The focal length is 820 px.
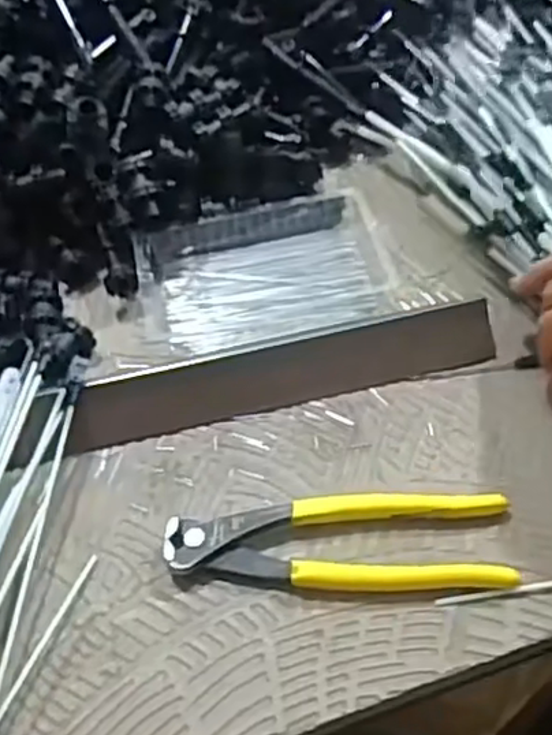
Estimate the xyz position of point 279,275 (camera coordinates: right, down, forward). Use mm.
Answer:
(3, -59, 535)

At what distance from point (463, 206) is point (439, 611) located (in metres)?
0.261

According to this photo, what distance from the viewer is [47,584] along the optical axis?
1.355 ft

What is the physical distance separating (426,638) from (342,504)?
0.254ft

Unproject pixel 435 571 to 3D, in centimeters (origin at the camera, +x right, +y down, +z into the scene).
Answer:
(7.7, 9.9, 38.8)

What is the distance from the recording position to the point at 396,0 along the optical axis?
64.5 centimetres

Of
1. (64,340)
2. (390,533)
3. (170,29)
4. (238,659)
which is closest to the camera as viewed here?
(238,659)

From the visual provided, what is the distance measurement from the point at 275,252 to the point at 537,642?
297 millimetres

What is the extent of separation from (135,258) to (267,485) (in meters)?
0.182

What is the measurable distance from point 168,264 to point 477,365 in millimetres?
211

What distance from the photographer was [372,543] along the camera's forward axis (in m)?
0.412

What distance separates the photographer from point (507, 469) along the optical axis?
0.431 metres

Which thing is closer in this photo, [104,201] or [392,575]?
[392,575]

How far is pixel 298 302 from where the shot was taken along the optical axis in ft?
1.698

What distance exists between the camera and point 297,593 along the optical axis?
0.392 metres

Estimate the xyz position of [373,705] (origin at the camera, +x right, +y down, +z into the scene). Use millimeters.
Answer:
(44, 154, 361)

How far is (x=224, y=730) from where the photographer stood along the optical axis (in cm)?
35.7

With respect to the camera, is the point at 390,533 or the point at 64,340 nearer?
the point at 390,533

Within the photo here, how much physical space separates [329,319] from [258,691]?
0.749 ft

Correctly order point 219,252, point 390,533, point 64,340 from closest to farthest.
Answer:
point 390,533 < point 64,340 < point 219,252

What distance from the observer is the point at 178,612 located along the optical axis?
1.296 feet

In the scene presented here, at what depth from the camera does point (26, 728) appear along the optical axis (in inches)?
14.41

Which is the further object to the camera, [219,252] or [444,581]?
[219,252]
